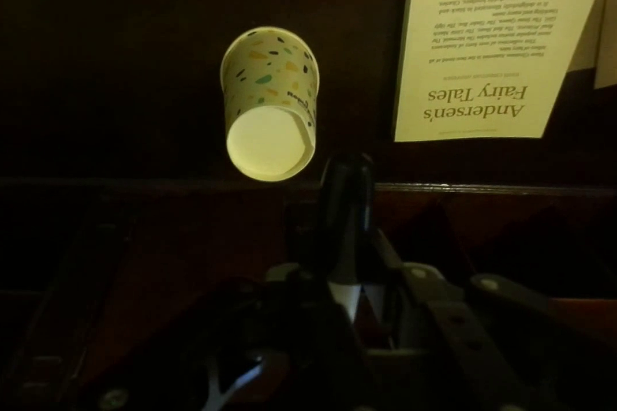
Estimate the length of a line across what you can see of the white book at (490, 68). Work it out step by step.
Actual size ≈ 13.0 cm
Endpoints: (400, 68), (567, 68)
Size in pixels = 567 - 400 = 167 px
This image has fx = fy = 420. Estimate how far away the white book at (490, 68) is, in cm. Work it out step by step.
Depth = focal length · actual size / size in pixels = 420 · 13.0 / 167 = 32.7 cm
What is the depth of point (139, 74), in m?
0.37
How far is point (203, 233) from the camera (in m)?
0.39
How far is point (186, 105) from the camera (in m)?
0.39
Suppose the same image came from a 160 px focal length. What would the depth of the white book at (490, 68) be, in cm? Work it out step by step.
Depth = focal length · actual size / size in pixels = 160 · 13.0 / 167 = 12.5 cm
